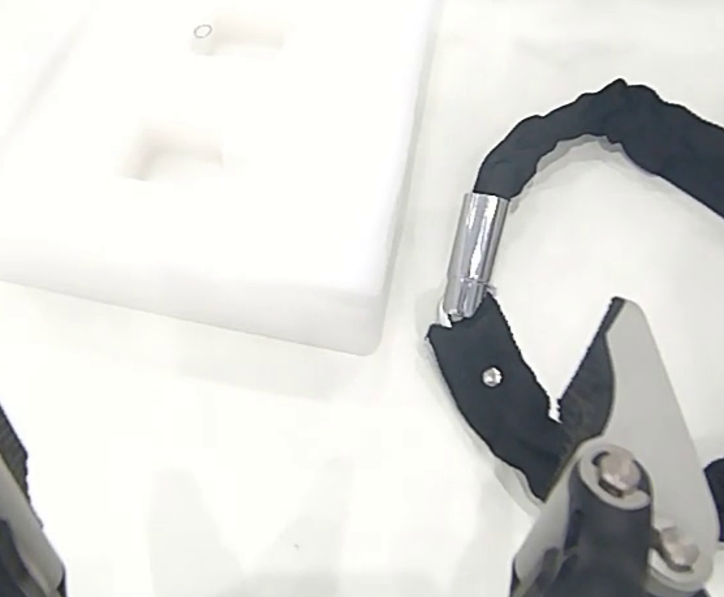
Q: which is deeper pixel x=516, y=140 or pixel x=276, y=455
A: That would be pixel x=516, y=140.
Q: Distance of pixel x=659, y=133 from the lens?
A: The depth is 316mm.
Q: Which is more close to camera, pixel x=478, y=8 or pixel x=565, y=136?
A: Pixel x=565, y=136 is nearer.
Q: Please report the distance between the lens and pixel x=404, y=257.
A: It's roughly 292mm from the lens.
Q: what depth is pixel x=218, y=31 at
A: Pixel x=218, y=31 sits about 331mm away.
